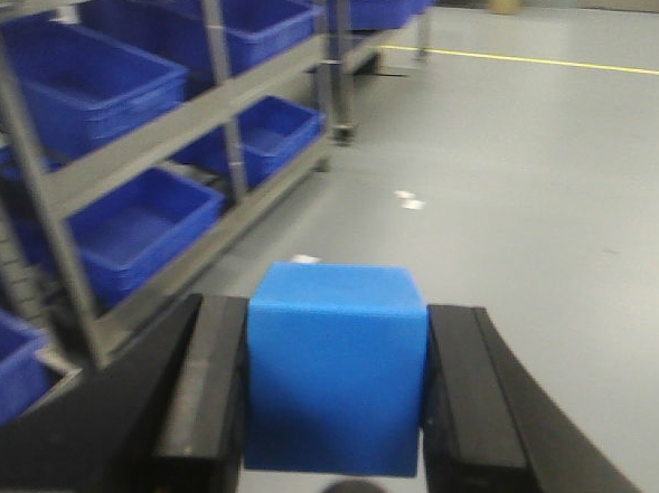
Is the blue block at <333, 371> nearer the camera than the spot at <439, 192>, or is it the reverse?
Answer: the blue block at <333, 371>
Is the spot at <356, 293> less than 0.2 feet out from the lens? Reply YES or NO.
Answer: NO
What distance separates the spot at <47, 183> from the blue block at <333, 371> (feet)?
Answer: 3.8 feet
Which has the larger depth value, the spot at <115, 277> or the spot at <460, 72>?
Answer: the spot at <460, 72>
Checking: how far is the spot at <310, 247> from the spot at <439, 192> (feet)?
Answer: 1.9 feet
Could you work out the distance between the spot at <460, 72> and the spot at <356, 293> (feet)?
Answer: 11.2 feet
Depth comparison between the spot at <47, 183> and the spot at <115, 288>: which is farther?
Answer: the spot at <115, 288>
is the spot at <310, 247> further away than 14 feet from cam
Reply YES or NO.
Answer: NO
